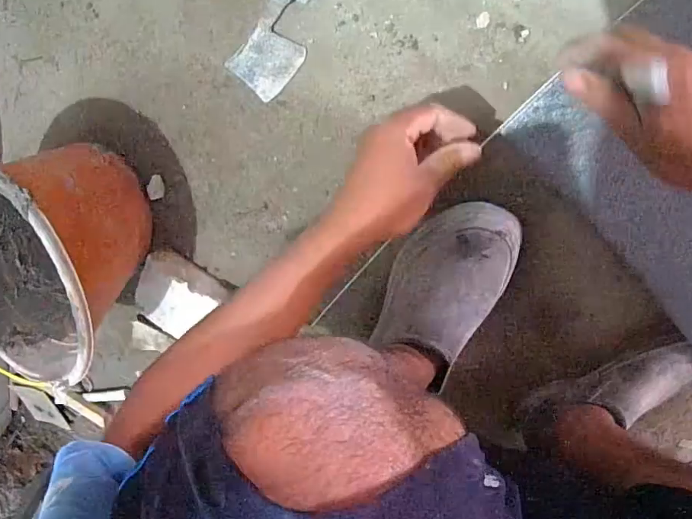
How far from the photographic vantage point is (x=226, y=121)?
482mm

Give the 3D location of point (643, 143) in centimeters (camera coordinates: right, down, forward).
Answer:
(16.2, -7.3, 22.0)

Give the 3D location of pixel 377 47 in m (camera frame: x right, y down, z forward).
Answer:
(0.022, -0.199, 0.407)

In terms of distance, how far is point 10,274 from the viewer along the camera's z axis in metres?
0.54

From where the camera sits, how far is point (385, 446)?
128 millimetres

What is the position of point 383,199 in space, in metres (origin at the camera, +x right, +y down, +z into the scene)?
(0.025, -0.041, 0.317)

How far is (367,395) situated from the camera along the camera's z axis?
148 millimetres

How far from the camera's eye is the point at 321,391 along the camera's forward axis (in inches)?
5.65

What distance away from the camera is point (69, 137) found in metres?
0.54

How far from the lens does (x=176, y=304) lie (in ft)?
1.86

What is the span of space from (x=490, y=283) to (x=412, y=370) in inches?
4.74

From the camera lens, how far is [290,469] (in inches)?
4.42

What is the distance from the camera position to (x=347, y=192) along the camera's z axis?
12.95 inches
